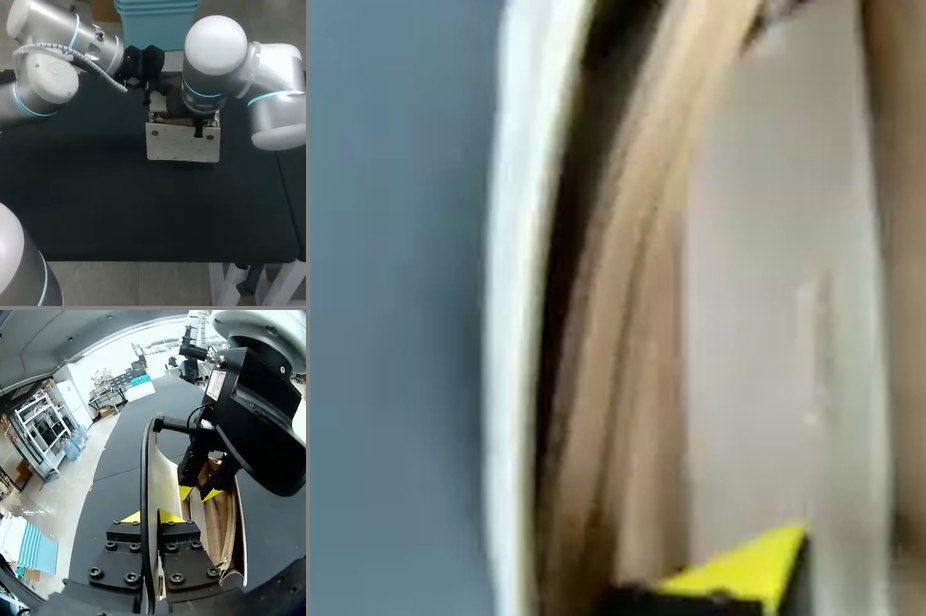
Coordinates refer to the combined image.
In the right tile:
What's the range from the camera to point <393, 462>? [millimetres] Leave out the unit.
200
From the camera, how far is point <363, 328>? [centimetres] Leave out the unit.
19.8
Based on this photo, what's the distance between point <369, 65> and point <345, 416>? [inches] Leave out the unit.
4.3
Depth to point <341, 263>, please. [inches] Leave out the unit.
7.7
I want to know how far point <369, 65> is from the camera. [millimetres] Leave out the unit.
196
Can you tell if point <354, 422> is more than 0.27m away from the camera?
no
